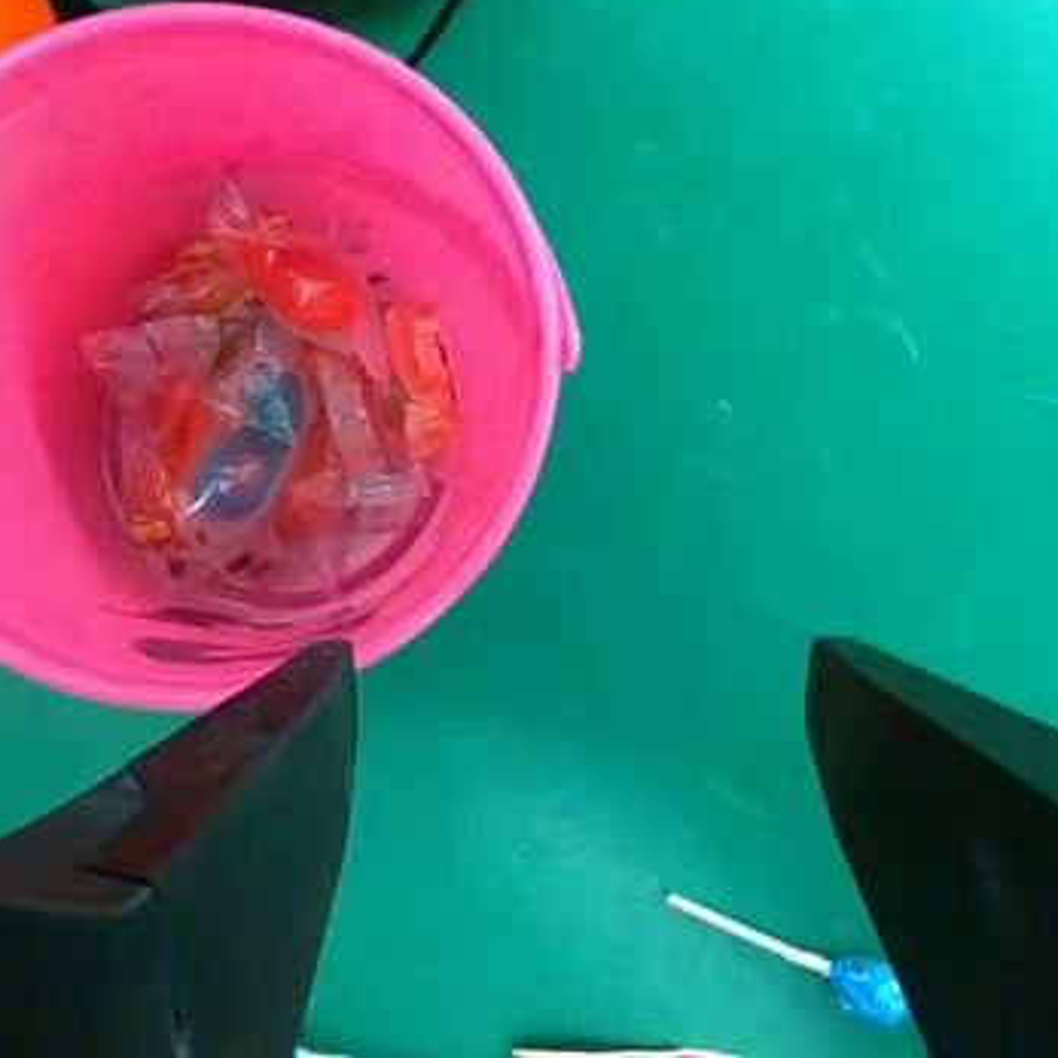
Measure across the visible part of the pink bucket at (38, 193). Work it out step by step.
Real size ≈ 14.6 cm
Edges: (31, 674), (350, 36)
Size in pixels = sqrt((350 - 31)^2 + (674 - 36)^2) = 713 px
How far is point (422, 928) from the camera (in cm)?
30.5
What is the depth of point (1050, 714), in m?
0.326
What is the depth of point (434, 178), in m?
0.227
